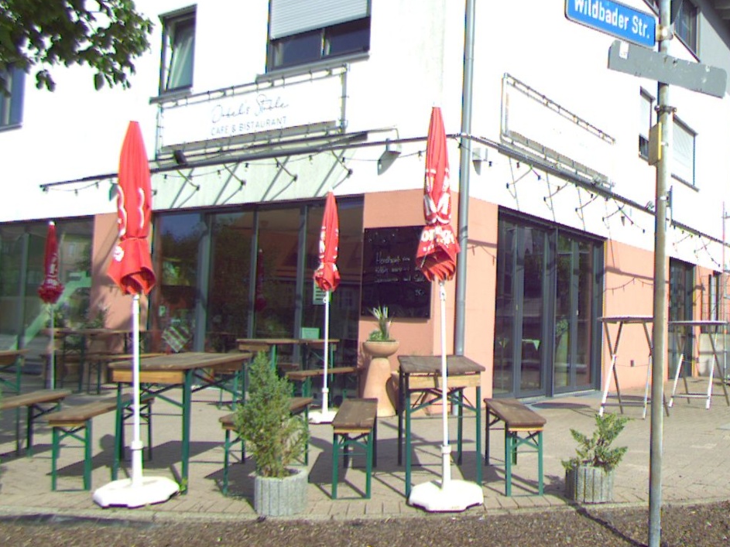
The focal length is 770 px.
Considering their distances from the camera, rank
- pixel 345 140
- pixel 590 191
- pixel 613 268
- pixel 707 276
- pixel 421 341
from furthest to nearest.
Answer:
pixel 707 276, pixel 613 268, pixel 590 191, pixel 345 140, pixel 421 341

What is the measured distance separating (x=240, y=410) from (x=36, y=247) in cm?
7555

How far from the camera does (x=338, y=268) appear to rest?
803 cm

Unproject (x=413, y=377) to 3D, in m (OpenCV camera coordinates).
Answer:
(0.30, 0.59, 4.60)

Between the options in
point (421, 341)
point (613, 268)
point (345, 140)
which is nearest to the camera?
point (421, 341)

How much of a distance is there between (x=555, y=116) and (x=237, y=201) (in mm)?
4523

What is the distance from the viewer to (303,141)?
994 cm

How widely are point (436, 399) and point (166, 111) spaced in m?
6.08

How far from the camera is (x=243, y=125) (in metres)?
10.7

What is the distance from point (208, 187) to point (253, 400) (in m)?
3.12

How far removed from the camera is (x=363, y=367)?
8.83 metres

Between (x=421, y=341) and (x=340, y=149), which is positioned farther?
(x=340, y=149)

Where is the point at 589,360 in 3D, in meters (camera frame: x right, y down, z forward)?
(3.72, 1.38, 12.33)

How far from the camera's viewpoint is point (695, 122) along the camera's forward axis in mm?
16058

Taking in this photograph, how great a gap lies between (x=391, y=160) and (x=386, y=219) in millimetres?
676

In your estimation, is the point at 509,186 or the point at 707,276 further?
the point at 707,276

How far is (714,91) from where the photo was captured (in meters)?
4.02

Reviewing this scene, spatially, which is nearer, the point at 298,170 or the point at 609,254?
the point at 298,170

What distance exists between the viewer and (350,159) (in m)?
9.47

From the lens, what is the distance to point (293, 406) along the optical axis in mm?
9117

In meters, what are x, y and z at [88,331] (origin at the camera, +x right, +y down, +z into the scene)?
(-3.58, 0.74, 10.80)

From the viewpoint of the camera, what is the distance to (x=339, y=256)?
8.01 metres

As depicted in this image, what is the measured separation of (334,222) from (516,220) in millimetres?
3100
